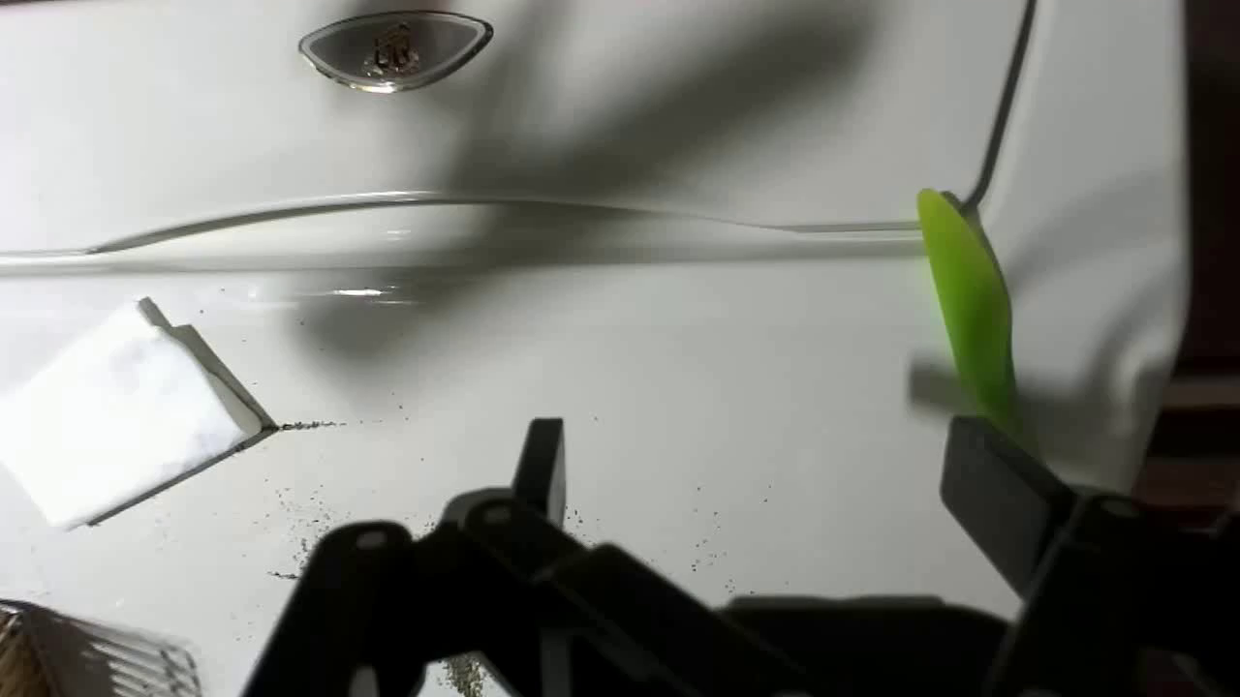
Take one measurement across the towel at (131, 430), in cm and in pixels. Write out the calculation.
Actual span ≈ 9.0 cm
Opposite edges: (70, 344), (171, 485)
Span in the image = √((171 - 70)² + (485 - 344)²) = 173 px
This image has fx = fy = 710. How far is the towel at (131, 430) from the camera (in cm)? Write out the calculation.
Distance from the camera = focal length · actual span / span in the image = 710 · 9.0 / 173 = 36.9 cm
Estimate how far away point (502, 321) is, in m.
0.330
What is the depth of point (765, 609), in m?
0.094
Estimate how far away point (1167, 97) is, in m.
0.254
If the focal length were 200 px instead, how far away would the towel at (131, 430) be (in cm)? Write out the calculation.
Distance from the camera = focal length · actual span / span in the image = 200 · 9.0 / 173 = 10.4 cm
